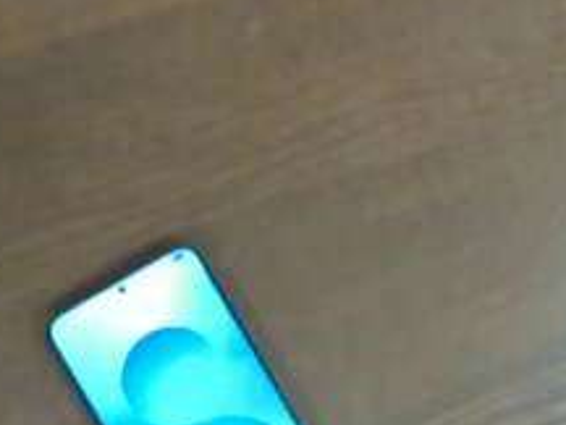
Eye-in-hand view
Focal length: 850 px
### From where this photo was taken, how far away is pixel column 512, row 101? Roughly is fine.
Approximately 43 centimetres

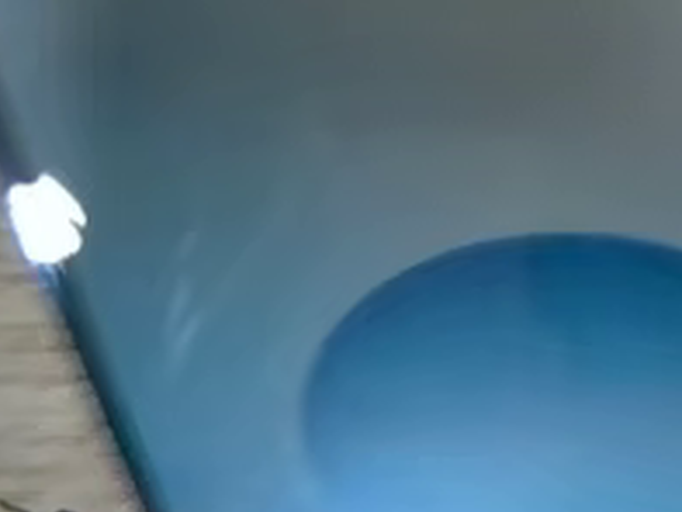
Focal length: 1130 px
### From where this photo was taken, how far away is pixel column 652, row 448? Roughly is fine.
Approximately 9 centimetres

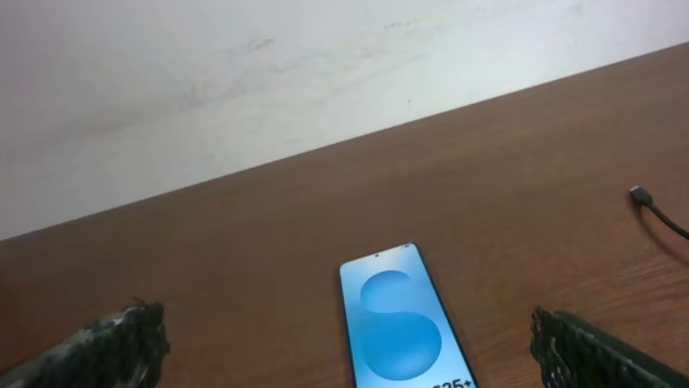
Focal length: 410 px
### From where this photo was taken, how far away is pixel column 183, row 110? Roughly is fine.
Approximately 60 centimetres

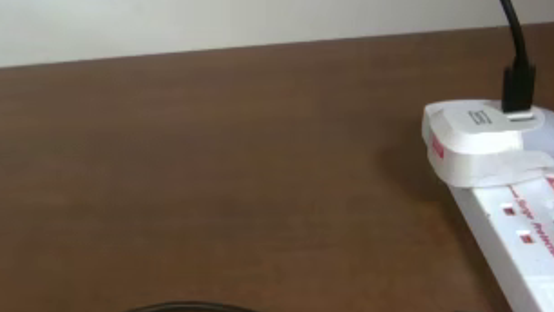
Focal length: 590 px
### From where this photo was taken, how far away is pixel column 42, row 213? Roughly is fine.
Approximately 39 centimetres

